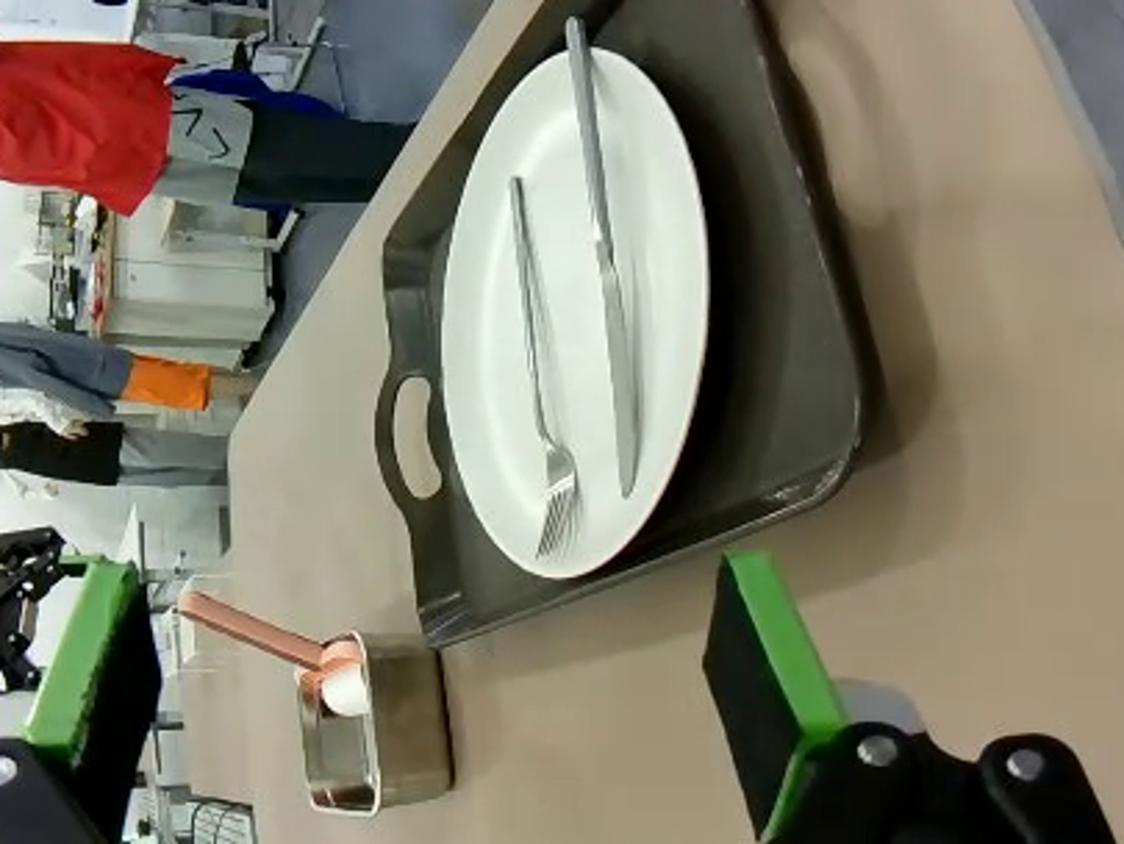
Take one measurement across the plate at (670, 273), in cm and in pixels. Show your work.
Actual size ~ 25.8 cm
Edge pixels: (546, 578), (604, 51)
Apparent size = sqrt((604 - 546)**2 + (578 - 51)**2) = 530 px
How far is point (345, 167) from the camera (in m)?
2.61
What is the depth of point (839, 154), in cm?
35.1
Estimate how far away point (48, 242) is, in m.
5.47
